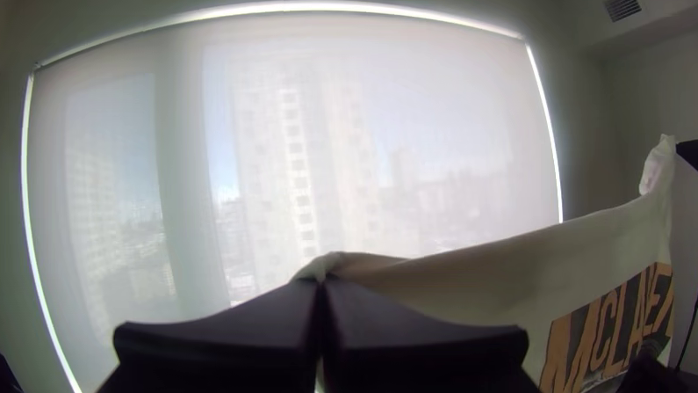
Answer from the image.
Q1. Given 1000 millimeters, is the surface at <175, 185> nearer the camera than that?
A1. Yep.

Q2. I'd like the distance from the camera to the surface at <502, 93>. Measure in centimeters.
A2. About 97 centimeters.

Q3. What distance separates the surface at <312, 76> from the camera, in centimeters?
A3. About 78 centimeters.

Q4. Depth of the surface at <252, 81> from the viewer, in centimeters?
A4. About 74 centimeters.

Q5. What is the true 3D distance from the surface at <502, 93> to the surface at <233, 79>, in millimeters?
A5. About 911 millimeters.

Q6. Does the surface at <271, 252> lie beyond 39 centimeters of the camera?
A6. Yep.

